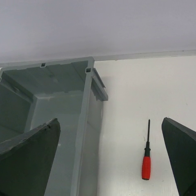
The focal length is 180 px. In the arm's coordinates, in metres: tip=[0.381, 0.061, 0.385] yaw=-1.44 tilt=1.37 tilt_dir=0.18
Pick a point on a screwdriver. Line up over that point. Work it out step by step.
Screwdriver: at (146, 157)
Going straight down, the gripper lands at: (144, 166)
Offset right in the picture ~ 0.008 m
Offset up in the picture ~ 0.023 m
Picture right, in the arm's axes = (cos(yaw), sin(yaw)) = (cos(-1.44), sin(-1.44)) = (0.130, -0.991)
Picture up, in the arm's axes = (-sin(yaw), cos(yaw)) = (0.991, 0.130)
Move = offset right * picture right + offset up * picture up = 0.008 * (0.130, -0.991) + 0.023 * (0.991, 0.130) = (0.024, -0.005) m
Target = tip + move = (0.381, 0.061) + (0.024, -0.005) = (0.405, 0.056) m
Distance to move = sqrt(0.024**2 + (-0.005)**2) = 0.025 m
Lined up before moving (within 0.02 m)? 0.025 >= 0.02, so no
